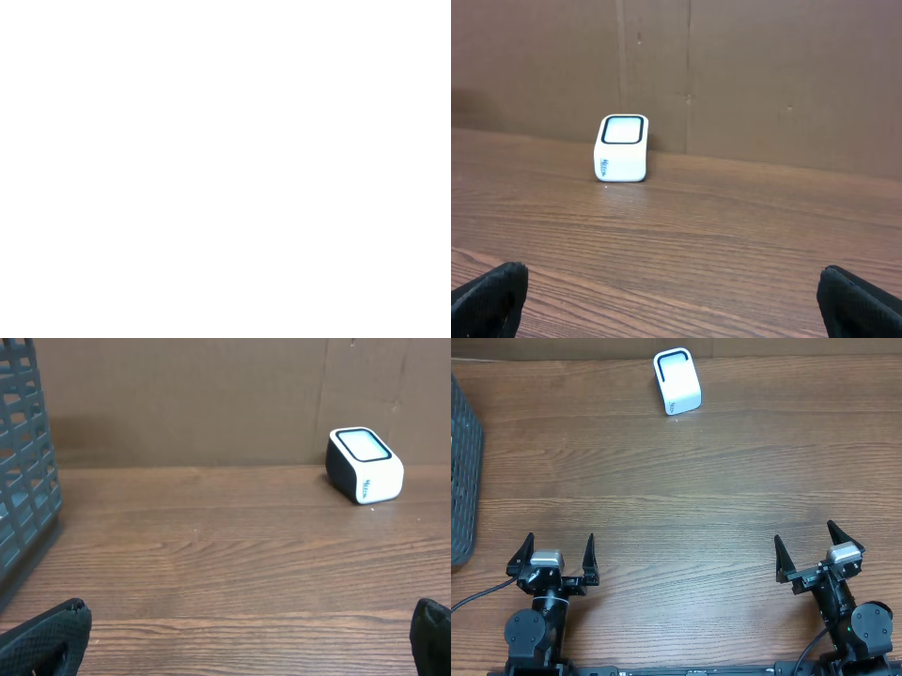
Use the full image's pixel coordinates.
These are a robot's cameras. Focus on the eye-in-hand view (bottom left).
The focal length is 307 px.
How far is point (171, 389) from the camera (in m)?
0.565
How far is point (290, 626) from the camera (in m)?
0.290
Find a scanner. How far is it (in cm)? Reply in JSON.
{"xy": [365, 464], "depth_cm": 47.1}
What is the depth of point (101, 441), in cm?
61.6
